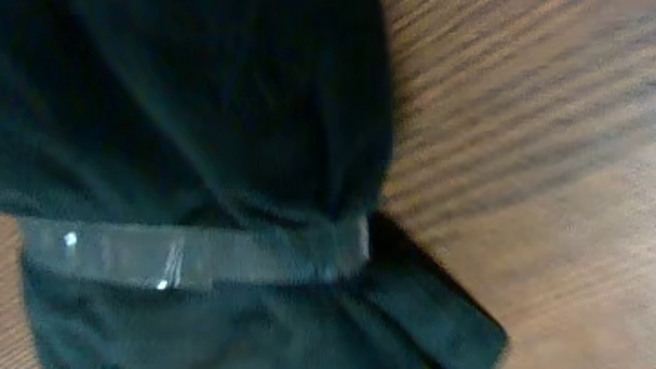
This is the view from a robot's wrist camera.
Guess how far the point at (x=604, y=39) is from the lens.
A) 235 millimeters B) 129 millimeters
B) 129 millimeters
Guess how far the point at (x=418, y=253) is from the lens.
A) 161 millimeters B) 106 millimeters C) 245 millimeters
A) 161 millimeters
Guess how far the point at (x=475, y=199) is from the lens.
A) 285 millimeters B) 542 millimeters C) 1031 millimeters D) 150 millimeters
D) 150 millimeters
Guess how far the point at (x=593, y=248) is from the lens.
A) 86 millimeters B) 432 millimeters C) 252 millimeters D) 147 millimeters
D) 147 millimeters
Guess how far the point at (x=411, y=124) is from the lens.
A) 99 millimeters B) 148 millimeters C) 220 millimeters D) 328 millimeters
B) 148 millimeters
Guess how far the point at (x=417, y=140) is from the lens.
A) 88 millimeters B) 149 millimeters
B) 149 millimeters
